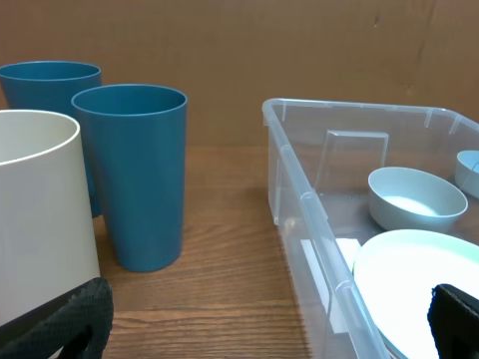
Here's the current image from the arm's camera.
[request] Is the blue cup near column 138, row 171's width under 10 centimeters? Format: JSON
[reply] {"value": true}
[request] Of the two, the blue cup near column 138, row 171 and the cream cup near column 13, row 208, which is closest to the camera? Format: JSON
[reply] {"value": "cream cup"}
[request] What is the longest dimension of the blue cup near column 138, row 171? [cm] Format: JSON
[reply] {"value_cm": 18.0}
